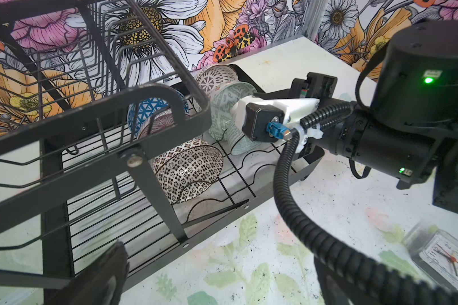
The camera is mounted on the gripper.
What's the remaining forward stroke to the dotted bowl seen at (213, 77)? (in cm)
roughly 31.9cm
In which direction and by how much should the end effector translate sideways to align with the mint bowl seen at (239, 143)? (in cm)
right 4.0cm
Tell me the gap between the fingertips and the mosaic bowl seen at (189, 169). (in cm)
roughly 26.0cm
how much further forward from the jaw tips to the mint bowl seen at (239, 143)
(in cm)
roughly 28.3cm
How far do I shift left or right to line up with the dotted bowl seen at (213, 77)? (in cm)
left 1.0cm
